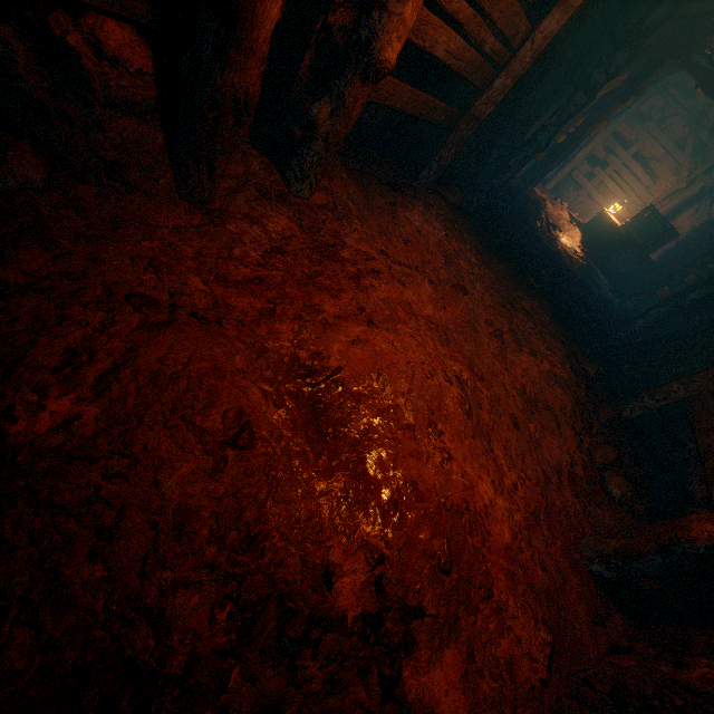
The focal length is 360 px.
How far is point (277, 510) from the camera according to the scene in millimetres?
1614

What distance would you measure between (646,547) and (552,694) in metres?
1.24

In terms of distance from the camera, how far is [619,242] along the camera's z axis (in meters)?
10.9

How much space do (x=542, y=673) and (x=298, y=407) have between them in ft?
6.60

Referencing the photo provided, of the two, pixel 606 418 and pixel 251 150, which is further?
pixel 606 418

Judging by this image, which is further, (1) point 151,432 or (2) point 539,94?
(2) point 539,94

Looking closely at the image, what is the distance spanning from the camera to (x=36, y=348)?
1.41 metres

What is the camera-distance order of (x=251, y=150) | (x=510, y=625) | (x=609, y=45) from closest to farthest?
(x=510, y=625), (x=251, y=150), (x=609, y=45)

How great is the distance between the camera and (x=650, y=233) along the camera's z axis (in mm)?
10625

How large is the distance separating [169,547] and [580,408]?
4.56 meters

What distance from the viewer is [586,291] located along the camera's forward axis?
804cm

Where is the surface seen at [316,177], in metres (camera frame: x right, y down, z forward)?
(-0.37, -1.62, 3.22)

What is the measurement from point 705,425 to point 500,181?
6135 mm

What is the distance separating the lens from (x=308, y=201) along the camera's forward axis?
3395mm

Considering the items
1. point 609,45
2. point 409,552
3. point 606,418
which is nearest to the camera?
point 409,552

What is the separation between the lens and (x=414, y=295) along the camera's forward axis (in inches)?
146

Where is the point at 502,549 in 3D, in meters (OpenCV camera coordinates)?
(0.95, 1.25, 2.32)

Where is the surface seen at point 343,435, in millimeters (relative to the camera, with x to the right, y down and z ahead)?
(-84, 472, 2141)

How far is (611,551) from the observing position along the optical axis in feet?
8.86

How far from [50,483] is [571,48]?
8.85m

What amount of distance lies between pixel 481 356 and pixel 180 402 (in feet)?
10.2

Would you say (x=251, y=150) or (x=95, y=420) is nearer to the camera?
(x=95, y=420)

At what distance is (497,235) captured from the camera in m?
6.32
